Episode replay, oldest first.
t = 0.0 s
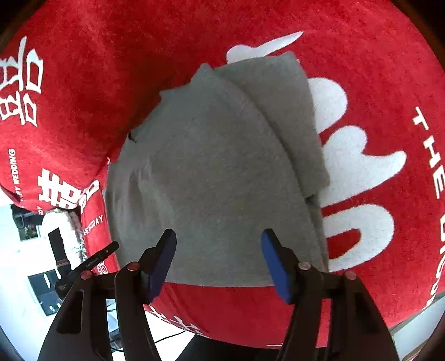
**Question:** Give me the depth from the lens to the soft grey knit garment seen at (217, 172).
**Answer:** It's about 19.1 cm away.

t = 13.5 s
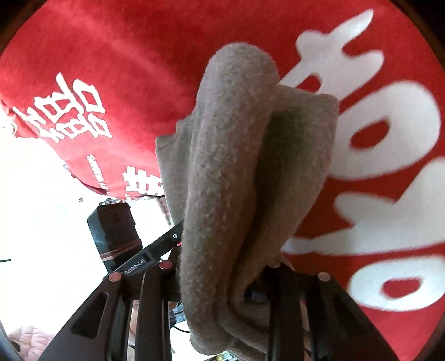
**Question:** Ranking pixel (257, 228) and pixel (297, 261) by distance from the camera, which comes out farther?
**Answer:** Pixel (297, 261), it's more distant.

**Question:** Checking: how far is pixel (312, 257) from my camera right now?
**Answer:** Estimated at 15.5 cm.

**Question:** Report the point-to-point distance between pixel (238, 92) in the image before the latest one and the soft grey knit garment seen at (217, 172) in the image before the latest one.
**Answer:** About 9.6 cm.

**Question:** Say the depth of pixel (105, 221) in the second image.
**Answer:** The camera is 19.4 cm from pixel (105, 221) in the second image.

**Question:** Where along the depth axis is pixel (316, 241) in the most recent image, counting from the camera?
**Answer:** 15.1 cm from the camera.

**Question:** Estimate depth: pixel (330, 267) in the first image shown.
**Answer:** 13.2 cm.

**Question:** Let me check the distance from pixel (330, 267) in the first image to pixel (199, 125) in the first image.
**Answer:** Just about 22.4 cm.

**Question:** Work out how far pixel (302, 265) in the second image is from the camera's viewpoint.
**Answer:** 16.7 cm, roughly.

